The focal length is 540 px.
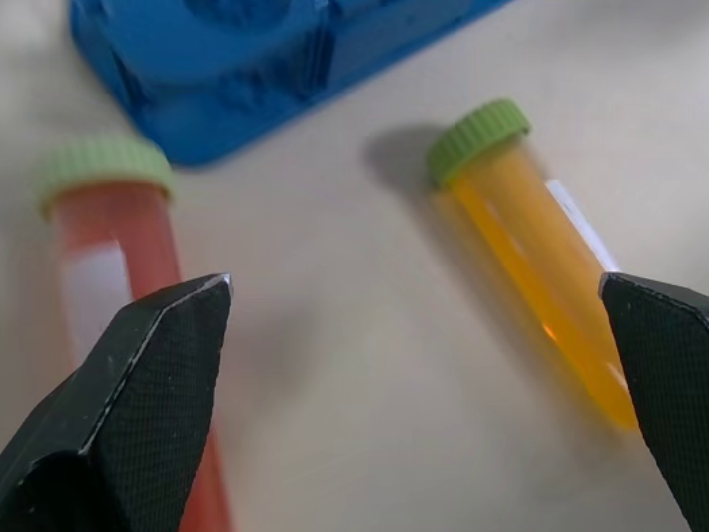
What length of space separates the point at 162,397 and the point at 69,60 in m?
0.15

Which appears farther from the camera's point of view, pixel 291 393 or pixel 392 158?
pixel 392 158

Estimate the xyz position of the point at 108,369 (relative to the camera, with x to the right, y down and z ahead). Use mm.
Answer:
(-30, 12, 65)

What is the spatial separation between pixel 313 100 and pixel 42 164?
0.269 feet

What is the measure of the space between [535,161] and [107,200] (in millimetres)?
141

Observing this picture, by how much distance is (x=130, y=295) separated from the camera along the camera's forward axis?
12.7cm

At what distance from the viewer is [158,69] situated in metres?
0.13

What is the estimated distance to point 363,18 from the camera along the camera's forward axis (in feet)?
0.48

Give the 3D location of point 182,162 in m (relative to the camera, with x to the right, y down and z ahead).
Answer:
(-0.053, -0.032, 0.164)

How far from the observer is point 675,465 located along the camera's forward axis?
0.252ft

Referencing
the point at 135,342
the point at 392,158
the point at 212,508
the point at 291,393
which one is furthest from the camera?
the point at 392,158

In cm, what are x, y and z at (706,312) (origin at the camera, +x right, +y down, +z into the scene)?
(4.9, 0.6, 7.1)

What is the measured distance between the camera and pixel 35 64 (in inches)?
6.63

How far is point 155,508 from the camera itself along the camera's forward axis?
0.227 ft

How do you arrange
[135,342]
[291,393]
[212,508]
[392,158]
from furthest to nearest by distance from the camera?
[392,158] > [291,393] > [212,508] > [135,342]

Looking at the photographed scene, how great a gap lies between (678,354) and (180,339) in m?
0.07

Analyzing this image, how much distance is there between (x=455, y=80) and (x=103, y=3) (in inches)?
4.68

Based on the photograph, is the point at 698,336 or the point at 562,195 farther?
the point at 562,195

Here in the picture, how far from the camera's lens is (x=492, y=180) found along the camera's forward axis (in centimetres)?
15.8

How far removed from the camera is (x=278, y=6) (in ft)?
0.48

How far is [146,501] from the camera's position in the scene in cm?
6.7

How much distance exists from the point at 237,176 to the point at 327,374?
0.07 m

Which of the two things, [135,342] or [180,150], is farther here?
[180,150]
